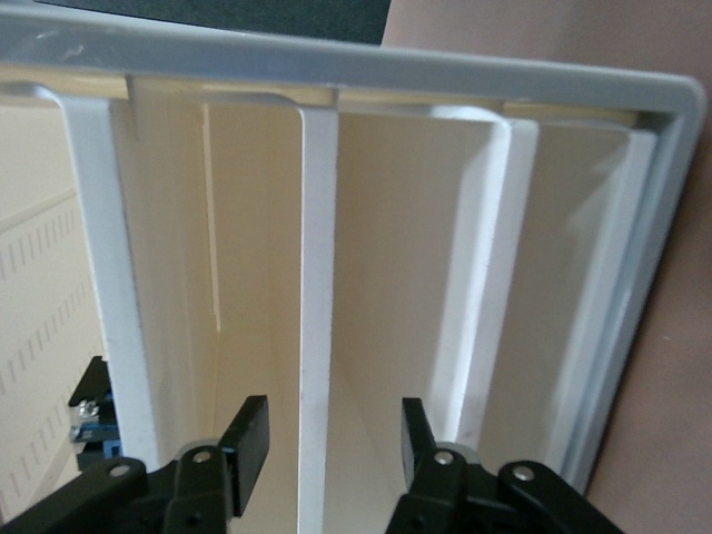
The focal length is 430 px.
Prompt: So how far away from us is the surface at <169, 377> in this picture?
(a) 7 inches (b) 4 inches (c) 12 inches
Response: a

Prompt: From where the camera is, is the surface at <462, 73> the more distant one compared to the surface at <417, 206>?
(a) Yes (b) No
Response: b

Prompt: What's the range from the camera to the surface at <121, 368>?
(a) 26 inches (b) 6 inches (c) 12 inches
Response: b

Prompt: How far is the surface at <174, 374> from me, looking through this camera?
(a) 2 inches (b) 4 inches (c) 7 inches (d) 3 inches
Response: c

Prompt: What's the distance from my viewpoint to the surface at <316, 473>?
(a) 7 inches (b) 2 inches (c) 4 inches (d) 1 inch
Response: a

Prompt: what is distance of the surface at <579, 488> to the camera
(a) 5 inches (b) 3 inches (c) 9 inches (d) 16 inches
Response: c

